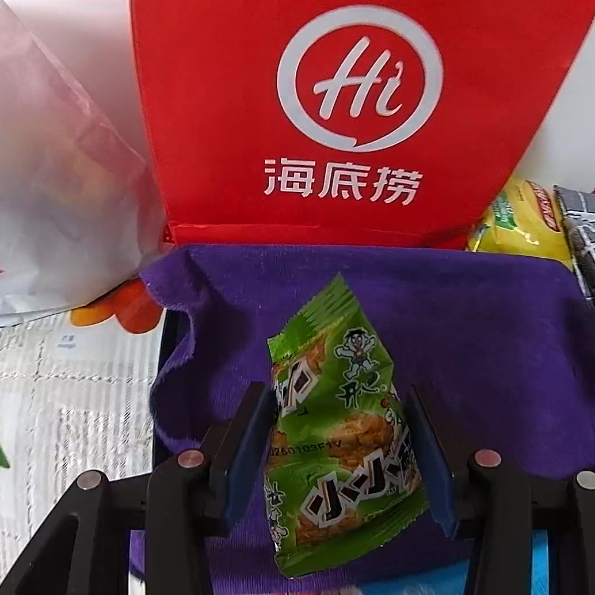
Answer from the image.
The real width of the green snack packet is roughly 4.0 cm.
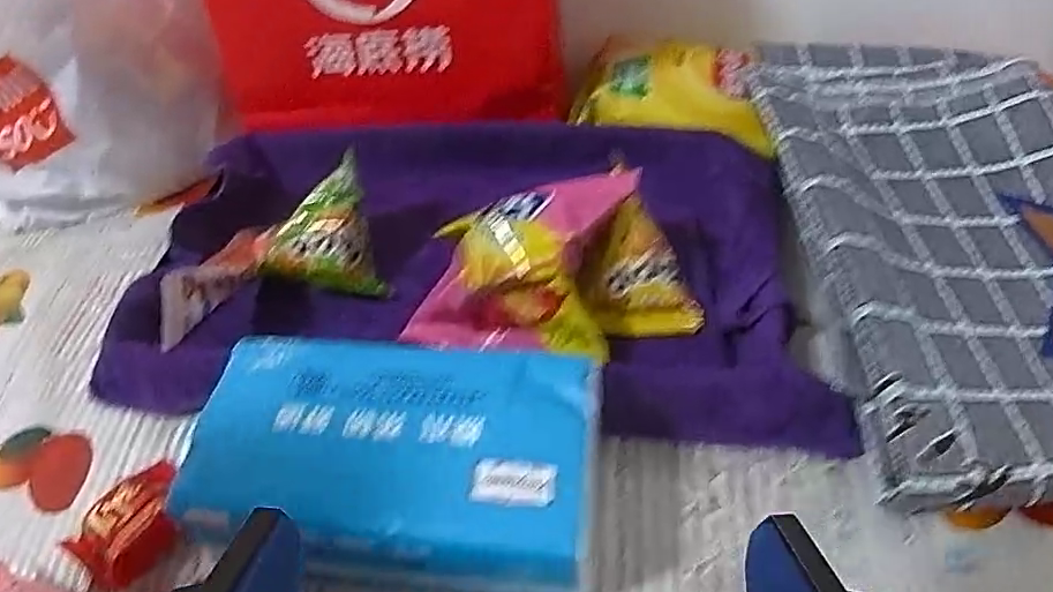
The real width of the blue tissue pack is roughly 9.0 cm.
